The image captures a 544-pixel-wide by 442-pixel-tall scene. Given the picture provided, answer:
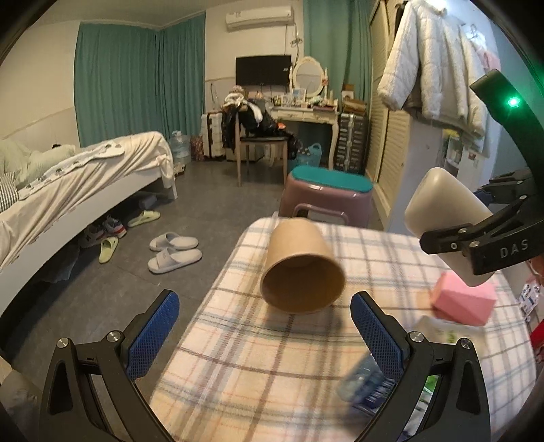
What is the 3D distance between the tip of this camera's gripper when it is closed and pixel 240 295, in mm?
128

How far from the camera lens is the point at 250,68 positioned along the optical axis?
82.39 inches

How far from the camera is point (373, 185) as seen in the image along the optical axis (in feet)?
5.802

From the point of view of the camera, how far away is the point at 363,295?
9.8 cm

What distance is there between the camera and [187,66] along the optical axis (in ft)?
7.581

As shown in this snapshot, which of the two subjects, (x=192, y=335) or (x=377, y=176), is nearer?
(x=192, y=335)

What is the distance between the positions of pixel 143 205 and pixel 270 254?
5.300ft

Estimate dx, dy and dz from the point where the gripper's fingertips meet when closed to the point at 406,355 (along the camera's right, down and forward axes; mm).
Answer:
(54, 11, -76)

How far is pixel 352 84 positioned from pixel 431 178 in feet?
8.561

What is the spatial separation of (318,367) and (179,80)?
12.193ft

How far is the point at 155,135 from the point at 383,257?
1.585m

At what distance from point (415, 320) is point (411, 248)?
163mm

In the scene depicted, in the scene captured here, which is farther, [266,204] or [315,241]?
[266,204]

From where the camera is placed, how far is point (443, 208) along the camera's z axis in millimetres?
117

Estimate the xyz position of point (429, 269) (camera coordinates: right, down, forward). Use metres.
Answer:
(0.282, 0.062, 0.271)

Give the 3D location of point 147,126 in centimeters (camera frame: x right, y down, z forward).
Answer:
(-189.8, -171.7, 269.1)

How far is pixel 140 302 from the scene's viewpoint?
80.3cm

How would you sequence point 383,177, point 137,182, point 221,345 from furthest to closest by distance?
point 383,177
point 137,182
point 221,345

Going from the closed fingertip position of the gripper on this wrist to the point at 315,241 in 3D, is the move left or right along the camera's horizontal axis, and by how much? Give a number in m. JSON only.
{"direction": "right", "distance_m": 0.053}

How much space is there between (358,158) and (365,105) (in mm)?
609

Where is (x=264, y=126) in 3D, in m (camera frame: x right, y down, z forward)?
(-0.001, -0.892, 1.599)

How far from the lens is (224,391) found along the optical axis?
149mm

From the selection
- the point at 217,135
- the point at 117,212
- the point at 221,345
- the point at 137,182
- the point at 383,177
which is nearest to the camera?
the point at 221,345

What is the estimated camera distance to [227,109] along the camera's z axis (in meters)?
1.527

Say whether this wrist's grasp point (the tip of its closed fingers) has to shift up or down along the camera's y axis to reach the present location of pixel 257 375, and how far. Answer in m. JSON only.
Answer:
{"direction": "down", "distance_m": 0.100}

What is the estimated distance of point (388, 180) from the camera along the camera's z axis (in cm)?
140.3

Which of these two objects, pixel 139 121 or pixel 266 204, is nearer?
pixel 266 204
